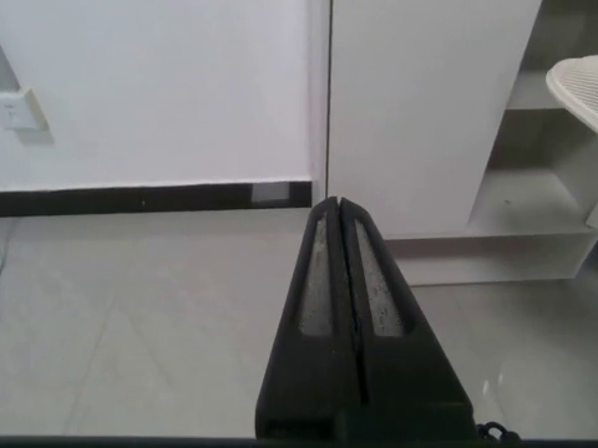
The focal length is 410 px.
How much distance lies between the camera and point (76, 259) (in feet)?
2.23

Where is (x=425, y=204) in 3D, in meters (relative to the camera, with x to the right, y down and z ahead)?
(0.162, -0.025, 0.522)

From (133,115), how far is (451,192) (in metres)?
0.49

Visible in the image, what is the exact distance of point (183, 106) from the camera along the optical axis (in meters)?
0.64

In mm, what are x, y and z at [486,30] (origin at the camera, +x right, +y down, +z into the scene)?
(179, -186, 386)

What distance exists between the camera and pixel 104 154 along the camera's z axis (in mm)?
686

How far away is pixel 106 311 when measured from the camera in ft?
1.99

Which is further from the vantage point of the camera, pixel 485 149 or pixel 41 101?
pixel 41 101

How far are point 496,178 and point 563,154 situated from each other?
3.93 inches

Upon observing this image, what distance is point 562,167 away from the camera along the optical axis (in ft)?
2.00

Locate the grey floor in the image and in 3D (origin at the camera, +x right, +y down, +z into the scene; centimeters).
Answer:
(133, 336), at (-23.7, 16.1, 57.8)

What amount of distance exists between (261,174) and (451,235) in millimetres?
342

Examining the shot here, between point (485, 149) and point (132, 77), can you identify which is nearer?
point (485, 149)

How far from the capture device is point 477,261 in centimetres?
65.2

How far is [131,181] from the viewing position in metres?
0.72

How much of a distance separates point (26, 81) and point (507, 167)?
753 millimetres

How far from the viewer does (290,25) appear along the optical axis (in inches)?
22.59

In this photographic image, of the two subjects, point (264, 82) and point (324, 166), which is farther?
point (264, 82)
